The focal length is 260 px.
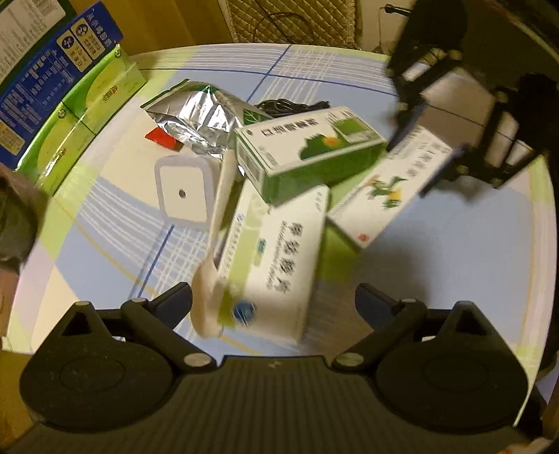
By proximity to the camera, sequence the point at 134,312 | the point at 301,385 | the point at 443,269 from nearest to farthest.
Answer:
1. the point at 301,385
2. the point at 134,312
3. the point at 443,269

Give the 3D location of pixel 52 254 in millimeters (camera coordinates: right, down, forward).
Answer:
(-320, 47, 273)

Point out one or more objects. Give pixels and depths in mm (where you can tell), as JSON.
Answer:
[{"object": "plaid tablecloth", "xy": [105, 223], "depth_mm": 268}, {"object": "black cable", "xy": [290, 104]}, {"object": "cream shoehorn-like stick", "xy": [217, 223], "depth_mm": 219}, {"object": "white square night light", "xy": [183, 190], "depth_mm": 214}, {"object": "silver foil pouch", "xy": [199, 115], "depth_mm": 244}]

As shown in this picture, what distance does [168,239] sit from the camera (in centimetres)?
24.1

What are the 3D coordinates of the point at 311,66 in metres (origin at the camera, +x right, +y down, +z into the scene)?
(0.048, -0.208, 0.302)

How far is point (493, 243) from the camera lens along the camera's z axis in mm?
168

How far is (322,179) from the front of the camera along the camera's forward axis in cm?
19.8

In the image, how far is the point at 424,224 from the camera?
193 millimetres

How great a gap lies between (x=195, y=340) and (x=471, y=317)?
0.651 feet

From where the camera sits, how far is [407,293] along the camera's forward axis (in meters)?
0.175

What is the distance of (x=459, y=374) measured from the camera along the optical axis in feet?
0.144

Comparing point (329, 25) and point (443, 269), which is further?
point (329, 25)

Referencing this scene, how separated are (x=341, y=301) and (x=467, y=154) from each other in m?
0.144

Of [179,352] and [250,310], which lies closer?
[179,352]

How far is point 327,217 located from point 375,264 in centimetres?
5.4

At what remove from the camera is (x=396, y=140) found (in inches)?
7.68

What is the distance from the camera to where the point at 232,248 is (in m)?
0.206

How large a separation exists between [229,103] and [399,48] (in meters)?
0.165
